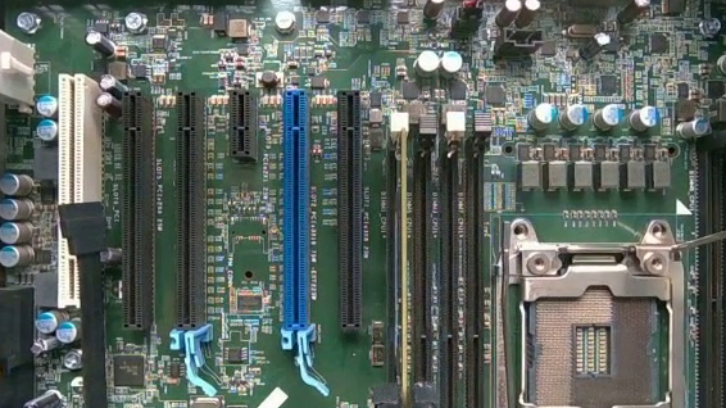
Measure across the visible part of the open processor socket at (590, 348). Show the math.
Actual size ~ 6.6 cm
Opposite edges: (522, 349), (683, 347)
Size in pixels = sqrt((683 - 522)**2 + (349 - 347)**2) = 161 px
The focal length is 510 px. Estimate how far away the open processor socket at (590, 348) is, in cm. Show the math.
Depth = focal length * actual size / size in pixels = 510 * 6.6 / 161 = 20.9 cm
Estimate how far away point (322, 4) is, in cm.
20.1
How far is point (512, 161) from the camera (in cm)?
20.2
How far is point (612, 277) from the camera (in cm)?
19.7
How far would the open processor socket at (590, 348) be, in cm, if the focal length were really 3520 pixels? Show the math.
Depth = focal length * actual size / size in pixels = 3520 * 6.6 / 161 = 144.3 cm
